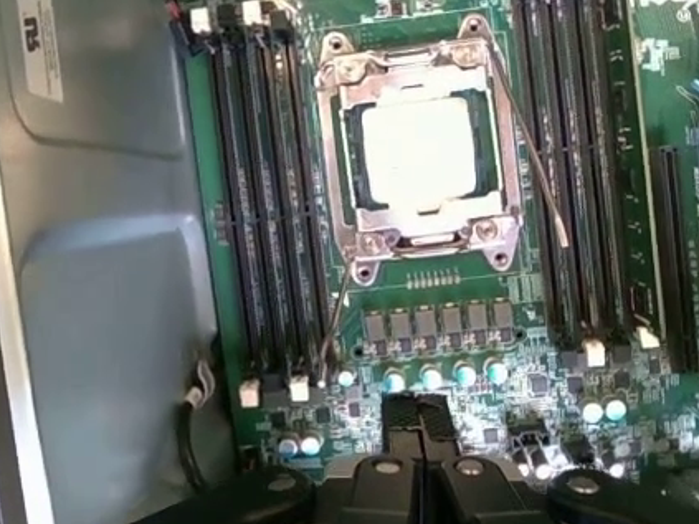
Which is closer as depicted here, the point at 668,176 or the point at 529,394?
the point at 668,176

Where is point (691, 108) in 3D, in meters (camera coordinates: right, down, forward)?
(0.137, -0.061, 0.253)

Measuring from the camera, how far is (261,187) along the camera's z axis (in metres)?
0.267

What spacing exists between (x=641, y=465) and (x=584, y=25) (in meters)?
0.181

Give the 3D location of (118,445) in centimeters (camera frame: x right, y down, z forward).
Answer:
(-6.5, 5.2, 18.7)

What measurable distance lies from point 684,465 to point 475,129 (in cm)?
16.4

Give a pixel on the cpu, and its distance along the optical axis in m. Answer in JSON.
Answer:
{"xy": [425, 151], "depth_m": 0.254}

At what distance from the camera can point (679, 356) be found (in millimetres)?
256

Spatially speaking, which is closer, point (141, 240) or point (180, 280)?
point (141, 240)

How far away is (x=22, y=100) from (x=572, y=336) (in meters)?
0.206

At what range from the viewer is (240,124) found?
0.872ft

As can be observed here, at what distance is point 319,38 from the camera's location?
26.0 centimetres

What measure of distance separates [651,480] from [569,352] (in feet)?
0.242

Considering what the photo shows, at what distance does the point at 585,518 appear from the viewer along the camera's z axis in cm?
9.7

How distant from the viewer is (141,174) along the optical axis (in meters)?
0.215

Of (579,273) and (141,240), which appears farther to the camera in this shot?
(579,273)

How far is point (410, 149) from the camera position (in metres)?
0.255

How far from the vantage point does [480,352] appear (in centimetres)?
27.0
